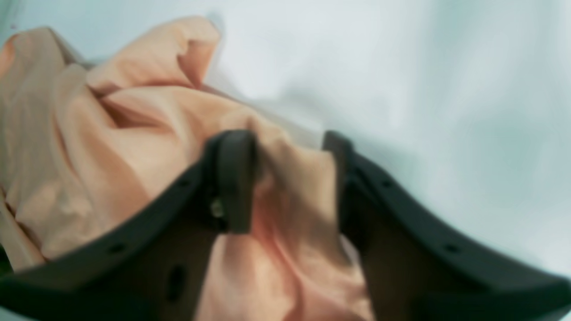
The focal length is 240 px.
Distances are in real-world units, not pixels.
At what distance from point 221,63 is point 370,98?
9.8 cm

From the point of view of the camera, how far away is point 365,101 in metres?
0.12

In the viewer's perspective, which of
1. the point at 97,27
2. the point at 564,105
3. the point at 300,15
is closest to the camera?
the point at 564,105

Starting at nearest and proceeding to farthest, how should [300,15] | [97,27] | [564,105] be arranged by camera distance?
[564,105], [300,15], [97,27]

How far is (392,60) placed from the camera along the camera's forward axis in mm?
115

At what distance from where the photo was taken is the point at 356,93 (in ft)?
0.40

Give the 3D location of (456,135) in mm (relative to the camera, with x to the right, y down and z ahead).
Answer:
(72, -11, 103)

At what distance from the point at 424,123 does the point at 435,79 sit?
0.064 ft

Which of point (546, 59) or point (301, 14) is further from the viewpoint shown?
point (301, 14)

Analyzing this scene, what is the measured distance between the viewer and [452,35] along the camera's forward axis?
0.341ft

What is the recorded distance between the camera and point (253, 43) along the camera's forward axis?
15.2cm

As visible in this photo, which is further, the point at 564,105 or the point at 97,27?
the point at 97,27

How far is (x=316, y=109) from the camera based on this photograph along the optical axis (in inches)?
5.20

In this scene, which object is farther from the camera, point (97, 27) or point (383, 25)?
point (97, 27)

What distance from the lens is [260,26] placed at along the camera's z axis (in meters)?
0.15

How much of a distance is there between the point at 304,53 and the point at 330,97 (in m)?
0.03

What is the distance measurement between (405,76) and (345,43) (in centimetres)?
3.5

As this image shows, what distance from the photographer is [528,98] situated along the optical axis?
9.2 cm

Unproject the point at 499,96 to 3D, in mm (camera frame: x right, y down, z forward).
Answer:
(85, -26, 96)

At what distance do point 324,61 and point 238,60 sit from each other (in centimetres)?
5.8

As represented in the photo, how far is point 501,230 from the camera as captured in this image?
0.313ft

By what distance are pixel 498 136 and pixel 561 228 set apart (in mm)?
39

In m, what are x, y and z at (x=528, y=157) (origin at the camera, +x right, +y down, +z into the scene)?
(0.092, -0.001, 0.092)
